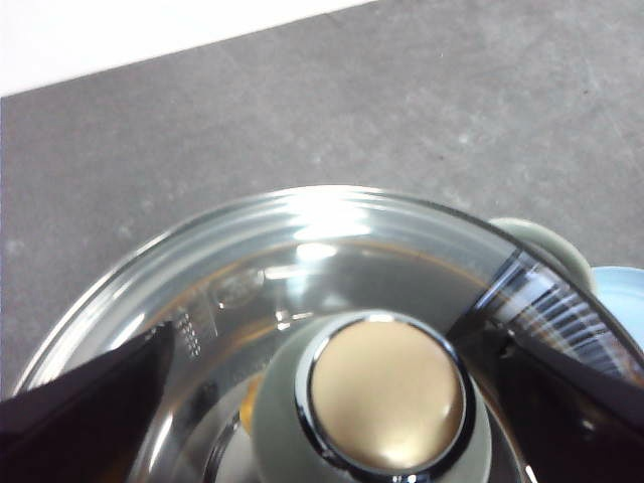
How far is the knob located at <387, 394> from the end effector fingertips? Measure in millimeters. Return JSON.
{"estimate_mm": 24}

